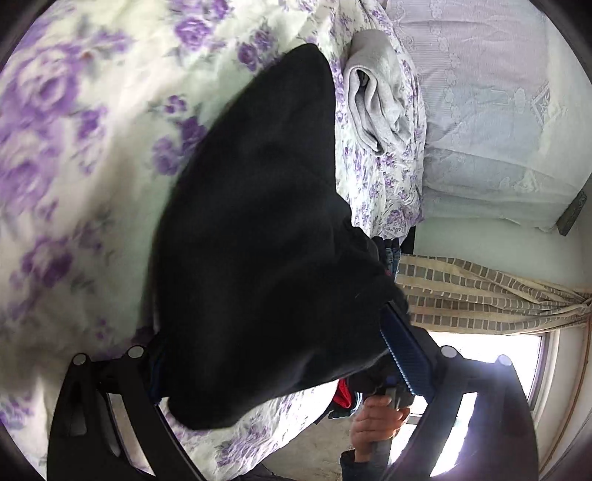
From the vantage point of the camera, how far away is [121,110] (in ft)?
0.170

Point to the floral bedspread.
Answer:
(74, 148)

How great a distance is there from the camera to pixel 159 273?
0.087 m

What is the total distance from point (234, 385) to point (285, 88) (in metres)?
0.176

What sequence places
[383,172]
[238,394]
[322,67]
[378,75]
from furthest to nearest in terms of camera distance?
[383,172] → [378,75] → [322,67] → [238,394]

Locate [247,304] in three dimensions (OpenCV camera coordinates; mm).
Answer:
(-23, 31, 111)

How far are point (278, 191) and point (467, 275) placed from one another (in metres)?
0.980

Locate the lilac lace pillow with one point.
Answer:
(488, 122)

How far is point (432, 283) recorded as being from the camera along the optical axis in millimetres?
788

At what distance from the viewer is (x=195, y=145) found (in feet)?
0.305

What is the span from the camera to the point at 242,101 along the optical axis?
10.8 centimetres

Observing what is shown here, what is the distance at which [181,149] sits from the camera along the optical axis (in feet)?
0.282

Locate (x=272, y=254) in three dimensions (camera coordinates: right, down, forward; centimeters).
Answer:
(-1.1, 0.6, 12.6)

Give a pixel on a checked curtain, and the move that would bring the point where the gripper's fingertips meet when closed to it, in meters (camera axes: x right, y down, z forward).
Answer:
(481, 296), offset (0.806, 0.192, 0.572)

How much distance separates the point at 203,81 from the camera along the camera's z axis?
83 mm

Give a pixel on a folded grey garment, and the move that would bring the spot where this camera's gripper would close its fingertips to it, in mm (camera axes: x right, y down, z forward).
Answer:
(374, 96), offset (122, -254, 142)

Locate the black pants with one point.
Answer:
(259, 229)

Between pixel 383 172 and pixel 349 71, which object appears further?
pixel 383 172

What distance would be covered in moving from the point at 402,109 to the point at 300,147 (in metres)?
0.345

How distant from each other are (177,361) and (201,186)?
0.080m

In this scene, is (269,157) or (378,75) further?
(378,75)

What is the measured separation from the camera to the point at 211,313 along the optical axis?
0.094m
